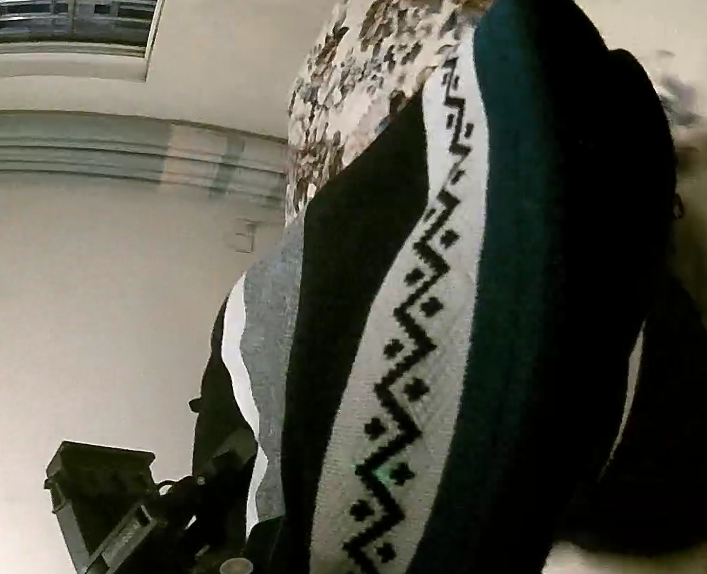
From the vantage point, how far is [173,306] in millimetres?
2054

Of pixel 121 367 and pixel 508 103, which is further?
pixel 121 367

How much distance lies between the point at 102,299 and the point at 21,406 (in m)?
0.657

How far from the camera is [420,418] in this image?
6.8cm

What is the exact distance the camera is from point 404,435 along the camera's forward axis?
0.069 m

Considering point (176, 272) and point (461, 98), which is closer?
point (461, 98)

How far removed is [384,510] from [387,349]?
2.8 cm

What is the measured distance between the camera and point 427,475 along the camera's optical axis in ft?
0.213

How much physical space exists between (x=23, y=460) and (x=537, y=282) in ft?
7.150

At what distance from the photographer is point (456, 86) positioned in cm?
8.1

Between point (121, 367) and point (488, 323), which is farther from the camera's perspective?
point (121, 367)

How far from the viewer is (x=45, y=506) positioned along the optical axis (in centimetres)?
141.2

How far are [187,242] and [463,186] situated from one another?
2324 millimetres

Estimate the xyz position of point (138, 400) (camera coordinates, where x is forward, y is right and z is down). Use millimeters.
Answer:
(1813, -1008, 487)

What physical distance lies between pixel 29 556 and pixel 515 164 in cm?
223.5

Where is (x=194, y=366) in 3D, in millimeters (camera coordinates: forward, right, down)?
(1996, -768, 361)

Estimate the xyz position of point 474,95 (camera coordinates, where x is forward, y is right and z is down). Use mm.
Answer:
(76, 22, -37)

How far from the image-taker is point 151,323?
77.68 inches

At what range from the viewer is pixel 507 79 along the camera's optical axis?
0.069 metres

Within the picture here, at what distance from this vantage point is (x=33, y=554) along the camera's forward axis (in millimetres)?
1279

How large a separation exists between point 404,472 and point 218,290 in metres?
2.245
